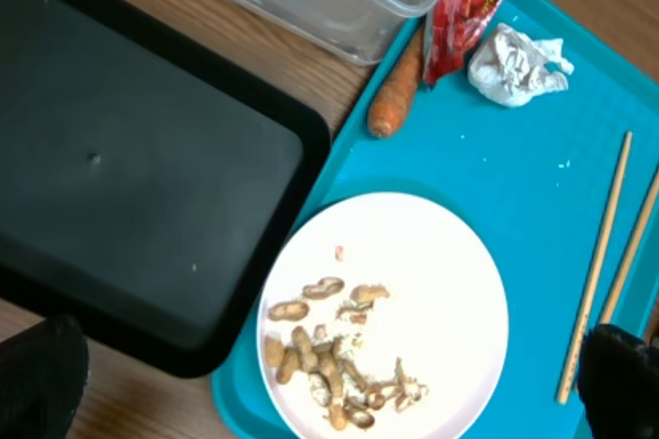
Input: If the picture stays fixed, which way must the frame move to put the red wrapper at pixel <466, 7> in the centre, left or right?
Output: right
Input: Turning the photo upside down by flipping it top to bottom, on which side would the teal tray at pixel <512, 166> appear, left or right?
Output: right
